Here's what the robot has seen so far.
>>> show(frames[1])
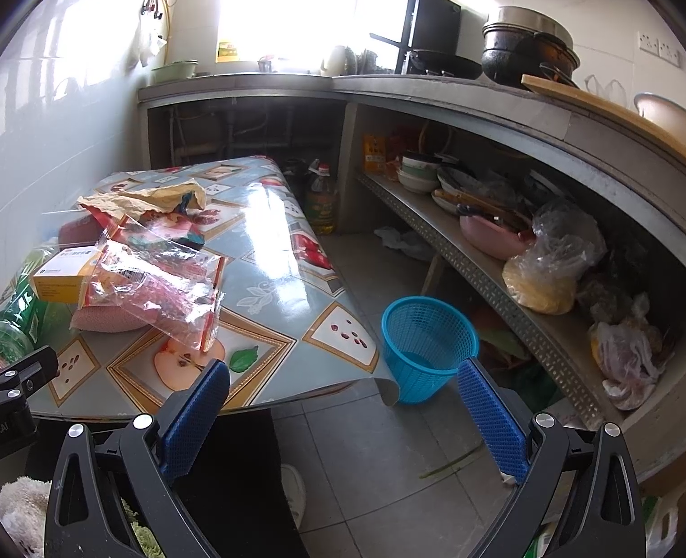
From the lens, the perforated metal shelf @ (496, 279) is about 577 mm away.
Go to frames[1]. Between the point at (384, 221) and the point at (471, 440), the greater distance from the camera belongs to the point at (384, 221).
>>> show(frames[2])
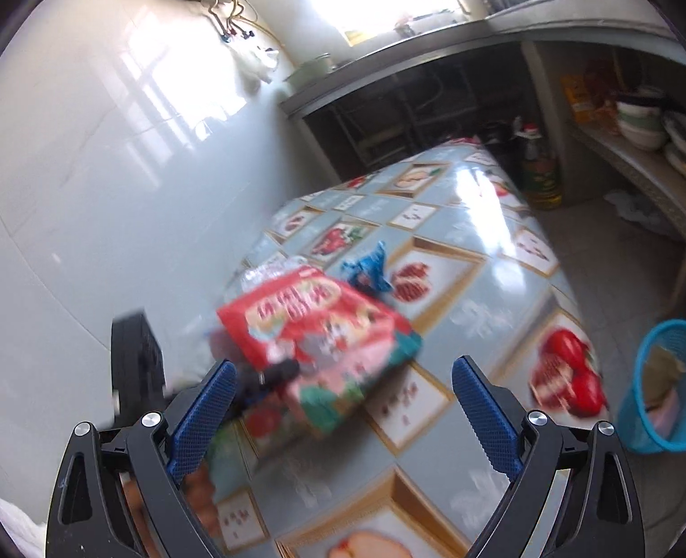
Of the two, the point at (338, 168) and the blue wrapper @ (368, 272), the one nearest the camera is the blue wrapper @ (368, 272).
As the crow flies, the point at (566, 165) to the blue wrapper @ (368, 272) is 965 mm.
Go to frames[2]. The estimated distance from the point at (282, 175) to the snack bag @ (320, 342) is 819 mm.
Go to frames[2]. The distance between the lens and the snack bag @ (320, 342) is 240 mm.
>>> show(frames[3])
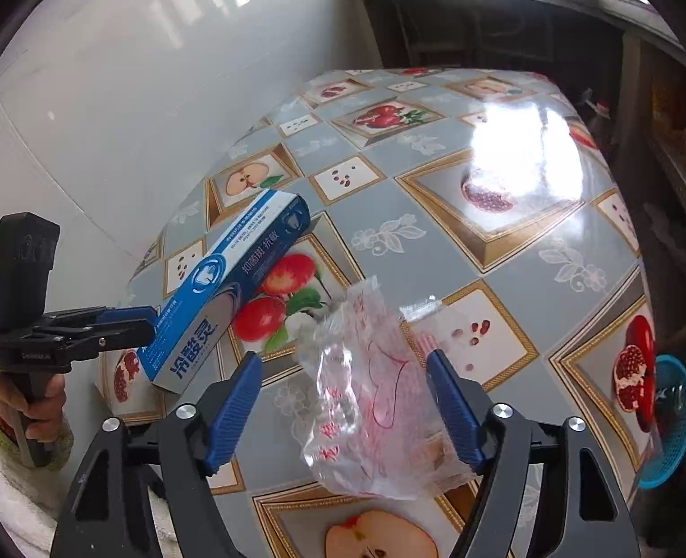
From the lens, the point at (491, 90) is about 326 mm away.
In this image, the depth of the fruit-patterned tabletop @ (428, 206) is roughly 221 mm.
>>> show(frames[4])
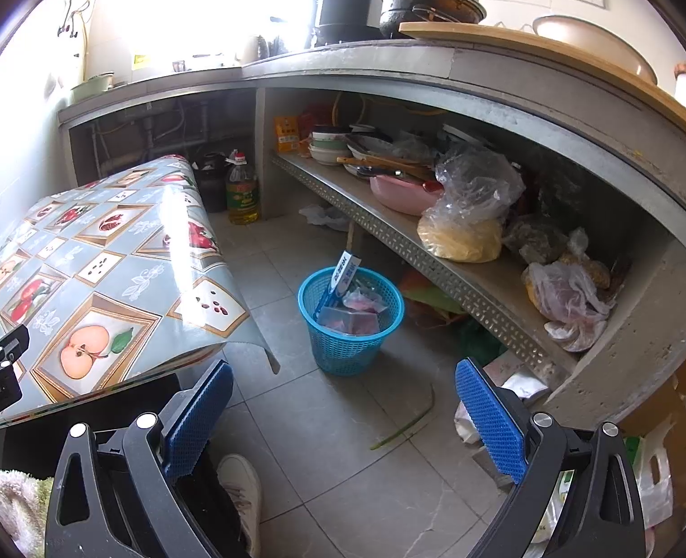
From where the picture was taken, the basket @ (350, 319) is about 602 mm away.
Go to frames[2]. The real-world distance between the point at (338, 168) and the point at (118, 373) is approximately 1272 mm.
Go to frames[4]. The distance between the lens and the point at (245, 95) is 1270 mm.
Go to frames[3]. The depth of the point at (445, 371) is 94 mm.
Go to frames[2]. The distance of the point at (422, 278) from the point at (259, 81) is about 1095 mm.
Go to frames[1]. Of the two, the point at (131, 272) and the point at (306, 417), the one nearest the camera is the point at (131, 272).
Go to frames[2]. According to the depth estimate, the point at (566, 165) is 693 mm from the camera.
